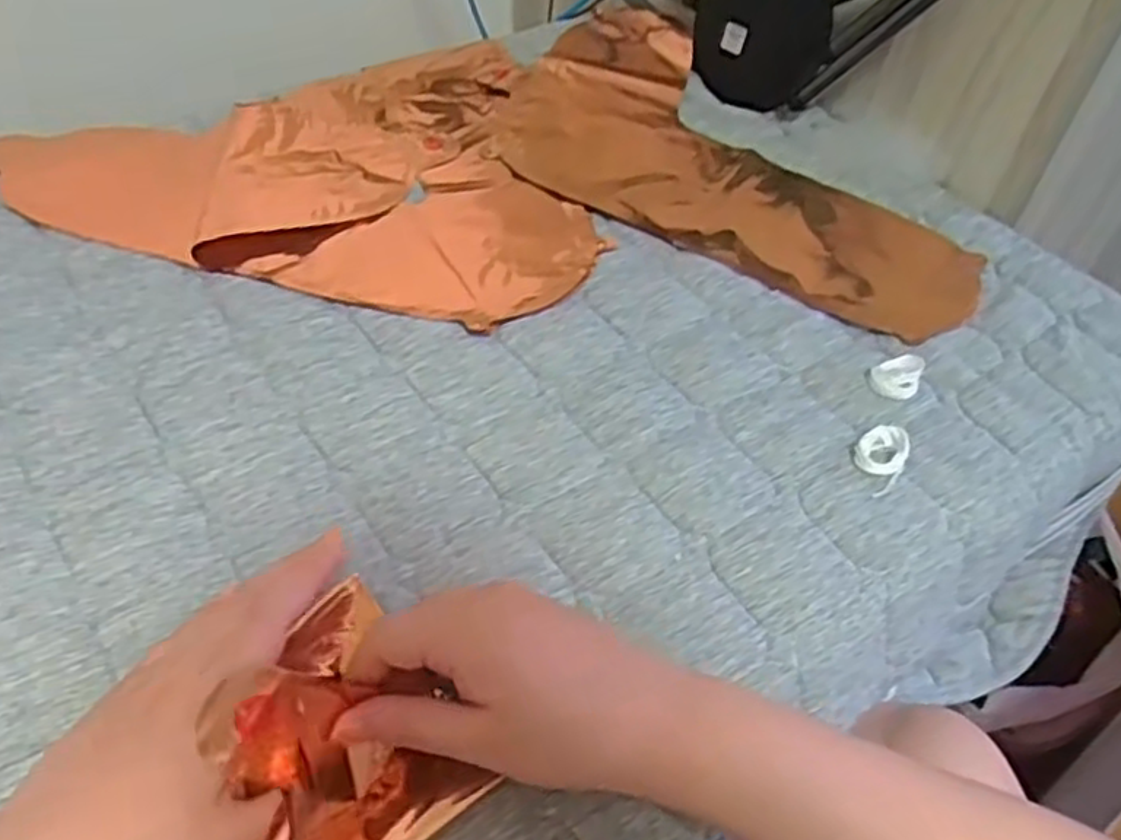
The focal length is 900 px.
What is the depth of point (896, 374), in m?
0.519
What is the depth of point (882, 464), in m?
0.489
